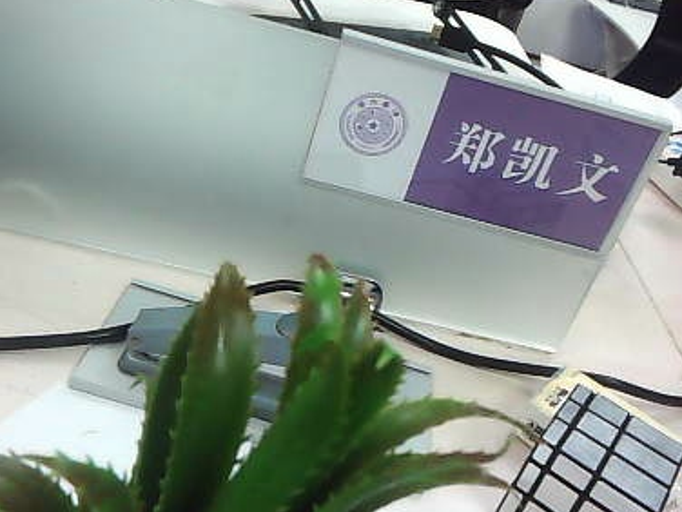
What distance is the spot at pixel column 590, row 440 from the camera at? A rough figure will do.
The spot at pixel column 590, row 440 has a depth from the camera of 38 cm.
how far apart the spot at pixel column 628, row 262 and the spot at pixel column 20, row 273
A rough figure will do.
The distance from the spot at pixel column 628, row 262 to the spot at pixel column 20, row 273 is 46 cm.
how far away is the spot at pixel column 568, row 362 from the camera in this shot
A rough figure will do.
In this image, the depth of the spot at pixel column 568, row 362 is roughly 53 cm.
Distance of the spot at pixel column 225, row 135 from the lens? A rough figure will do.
The spot at pixel column 225, row 135 is at a depth of 45 cm.
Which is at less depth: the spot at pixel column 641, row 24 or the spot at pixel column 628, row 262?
Of the spot at pixel column 641, row 24 and the spot at pixel column 628, row 262, the shallower in depth is the spot at pixel column 628, row 262.
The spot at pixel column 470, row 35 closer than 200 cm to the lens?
Yes
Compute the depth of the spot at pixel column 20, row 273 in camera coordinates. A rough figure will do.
Measured from the camera, the spot at pixel column 20, row 273 is 46 cm away.
